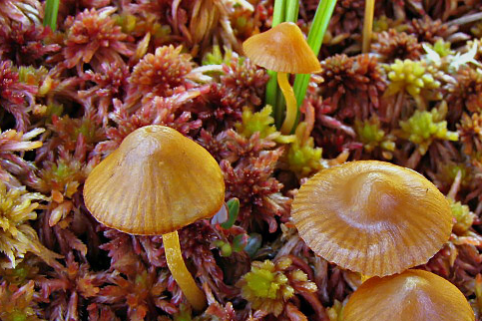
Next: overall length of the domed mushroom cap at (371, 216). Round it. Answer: Looks like 3 centimetres.
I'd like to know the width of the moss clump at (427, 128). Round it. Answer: I'd put it at 1 centimetre.
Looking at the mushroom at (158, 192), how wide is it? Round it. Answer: Approximately 2 centimetres.
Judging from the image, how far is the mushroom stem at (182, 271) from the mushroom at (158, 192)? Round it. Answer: That's roughly 3 centimetres.
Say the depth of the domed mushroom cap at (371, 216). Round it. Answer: 13 centimetres.
